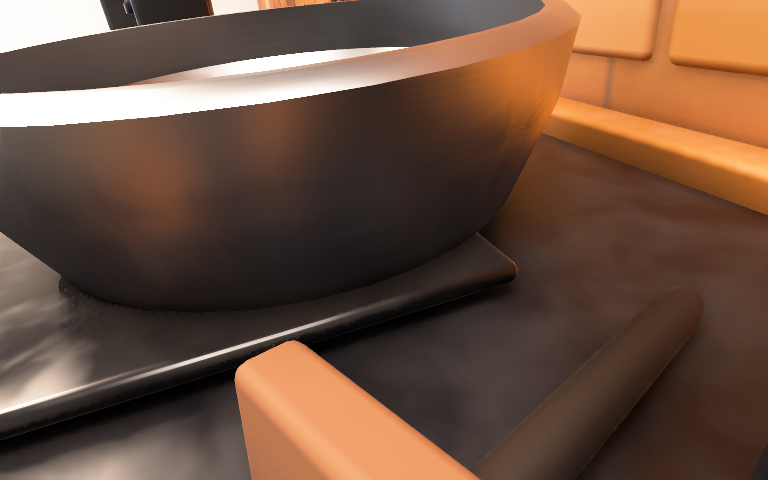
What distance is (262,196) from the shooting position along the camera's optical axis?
0.13m

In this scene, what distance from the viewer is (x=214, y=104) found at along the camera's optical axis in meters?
0.11

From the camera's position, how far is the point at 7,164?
0.417 feet

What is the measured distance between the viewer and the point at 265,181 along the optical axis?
0.422 ft

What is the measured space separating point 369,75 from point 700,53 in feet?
0.79

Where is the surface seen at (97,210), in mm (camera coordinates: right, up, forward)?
(-81, 8, 132)

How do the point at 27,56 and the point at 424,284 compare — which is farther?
the point at 27,56

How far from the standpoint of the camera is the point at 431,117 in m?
0.14

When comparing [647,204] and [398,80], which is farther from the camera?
[647,204]

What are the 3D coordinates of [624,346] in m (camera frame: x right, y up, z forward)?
(0.068, -0.030, 0.132)

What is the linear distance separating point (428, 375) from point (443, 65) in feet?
0.32

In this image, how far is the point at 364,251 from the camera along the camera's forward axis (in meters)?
0.16

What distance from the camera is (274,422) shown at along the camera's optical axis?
89 mm

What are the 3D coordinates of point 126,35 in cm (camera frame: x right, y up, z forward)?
(-17.7, 14.1, 32.1)

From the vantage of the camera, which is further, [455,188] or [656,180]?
[656,180]

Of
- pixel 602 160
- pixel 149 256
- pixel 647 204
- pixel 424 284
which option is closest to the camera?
pixel 149 256

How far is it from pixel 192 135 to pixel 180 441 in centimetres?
9.4

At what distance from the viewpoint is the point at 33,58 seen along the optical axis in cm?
26.8

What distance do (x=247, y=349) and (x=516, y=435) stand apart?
0.09 m

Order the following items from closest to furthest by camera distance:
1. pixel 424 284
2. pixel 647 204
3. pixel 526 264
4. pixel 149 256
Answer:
pixel 149 256, pixel 424 284, pixel 526 264, pixel 647 204

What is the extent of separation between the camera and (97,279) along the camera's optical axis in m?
0.17

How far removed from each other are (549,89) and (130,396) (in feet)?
0.59
